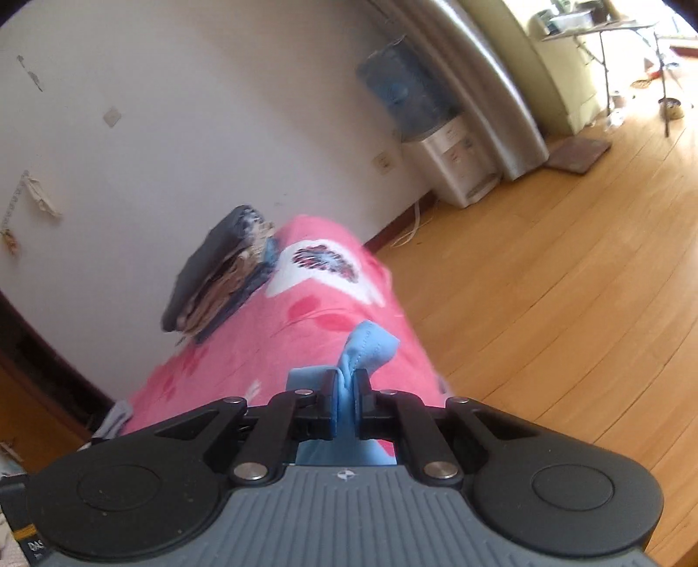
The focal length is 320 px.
Q: Compared with the surface at (133, 520), is the surface at (257, 97) closer to the camera?
A: no
Q: Compared with the surface at (360, 38), is the surface at (554, 268) closer to the camera?
A: yes
Q: Compared with the surface at (427, 310), is the surface at (237, 147) closer to the camera?
A: no
